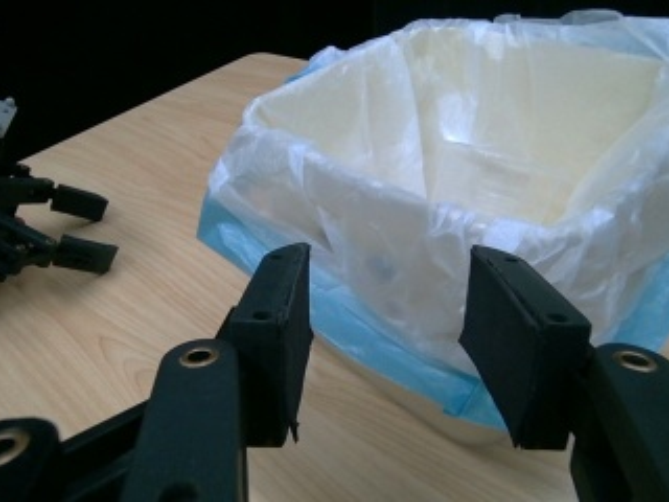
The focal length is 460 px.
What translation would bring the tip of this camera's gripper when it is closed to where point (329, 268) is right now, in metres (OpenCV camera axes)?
(-0.015, 0.001, 0.071)

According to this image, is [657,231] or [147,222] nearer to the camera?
[657,231]

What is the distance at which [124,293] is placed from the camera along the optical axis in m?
0.340

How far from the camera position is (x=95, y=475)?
6.2 cm

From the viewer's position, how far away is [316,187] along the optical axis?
165 millimetres

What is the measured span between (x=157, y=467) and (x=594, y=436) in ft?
0.198

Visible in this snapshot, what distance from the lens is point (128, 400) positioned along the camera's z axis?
270 mm

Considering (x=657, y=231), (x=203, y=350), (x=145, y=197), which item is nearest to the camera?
(x=203, y=350)

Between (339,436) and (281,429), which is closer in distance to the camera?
(281,429)

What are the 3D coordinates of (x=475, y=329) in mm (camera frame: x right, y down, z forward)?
(30, 16, 94)

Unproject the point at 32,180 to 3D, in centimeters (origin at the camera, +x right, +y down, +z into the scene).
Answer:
(-24.5, -5.7, 37.5)

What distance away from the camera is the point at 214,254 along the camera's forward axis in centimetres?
36.1

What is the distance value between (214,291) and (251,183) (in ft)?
0.552

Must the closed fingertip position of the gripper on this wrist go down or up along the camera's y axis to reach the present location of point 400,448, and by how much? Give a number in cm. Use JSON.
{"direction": "down", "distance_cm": 9.4}

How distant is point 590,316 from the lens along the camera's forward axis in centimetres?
12.9

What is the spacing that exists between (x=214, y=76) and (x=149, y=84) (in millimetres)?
517

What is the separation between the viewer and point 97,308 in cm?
33.2

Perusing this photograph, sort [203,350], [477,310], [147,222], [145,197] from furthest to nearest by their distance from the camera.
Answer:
1. [145,197]
2. [147,222]
3. [477,310]
4. [203,350]

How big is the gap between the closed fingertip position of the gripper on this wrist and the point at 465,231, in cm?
3.1

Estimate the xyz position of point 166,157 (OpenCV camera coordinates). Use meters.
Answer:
(-0.179, -0.099, 0.490)

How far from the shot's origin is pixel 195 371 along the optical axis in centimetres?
6.5

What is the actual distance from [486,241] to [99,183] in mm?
449

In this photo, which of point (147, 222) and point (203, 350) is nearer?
point (203, 350)

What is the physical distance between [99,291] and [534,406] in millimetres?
341

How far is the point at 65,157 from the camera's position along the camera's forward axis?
51.7cm

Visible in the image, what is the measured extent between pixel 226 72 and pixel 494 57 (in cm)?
50.7

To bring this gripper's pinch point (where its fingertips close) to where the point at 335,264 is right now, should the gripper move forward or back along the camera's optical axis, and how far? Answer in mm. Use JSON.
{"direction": "forward", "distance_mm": 66}
